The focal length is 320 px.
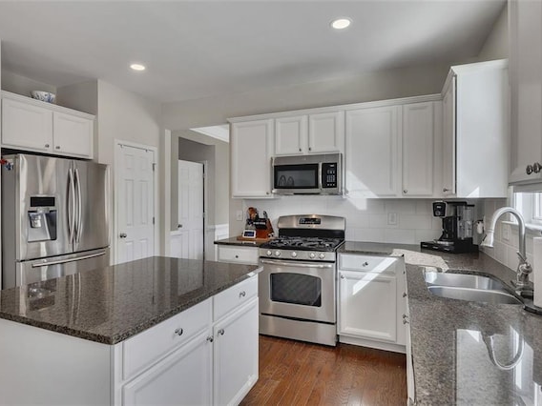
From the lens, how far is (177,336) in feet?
4.50

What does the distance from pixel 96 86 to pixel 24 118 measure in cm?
86

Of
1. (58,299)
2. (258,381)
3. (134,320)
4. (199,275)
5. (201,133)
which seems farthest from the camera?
(201,133)

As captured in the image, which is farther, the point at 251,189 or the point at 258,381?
the point at 251,189

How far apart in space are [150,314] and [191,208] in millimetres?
4385

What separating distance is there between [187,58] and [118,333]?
2639mm

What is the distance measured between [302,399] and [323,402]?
0.13 metres

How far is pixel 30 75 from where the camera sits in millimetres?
3343

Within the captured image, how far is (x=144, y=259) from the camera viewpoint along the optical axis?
2336mm

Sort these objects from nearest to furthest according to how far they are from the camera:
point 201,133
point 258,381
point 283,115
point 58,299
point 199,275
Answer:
point 58,299 < point 199,275 < point 258,381 < point 283,115 < point 201,133

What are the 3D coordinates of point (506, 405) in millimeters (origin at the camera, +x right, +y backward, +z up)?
(486, -677, -420)

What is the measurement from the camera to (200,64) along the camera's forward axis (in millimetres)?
3117

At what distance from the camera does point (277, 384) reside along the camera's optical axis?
7.68ft

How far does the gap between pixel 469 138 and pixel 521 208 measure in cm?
54

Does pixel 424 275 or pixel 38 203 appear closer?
pixel 424 275

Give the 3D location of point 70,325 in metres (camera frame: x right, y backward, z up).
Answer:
(-0.71, -1.12, -0.43)

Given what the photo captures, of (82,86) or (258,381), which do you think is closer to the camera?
(258,381)

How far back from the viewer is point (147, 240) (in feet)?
13.4

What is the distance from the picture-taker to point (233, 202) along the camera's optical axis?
399cm

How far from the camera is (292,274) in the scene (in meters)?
3.01

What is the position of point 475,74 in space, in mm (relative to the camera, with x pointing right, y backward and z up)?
(1332, -2127, 836)

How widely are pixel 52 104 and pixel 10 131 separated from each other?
53 centimetres

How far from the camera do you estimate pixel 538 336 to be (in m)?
1.04
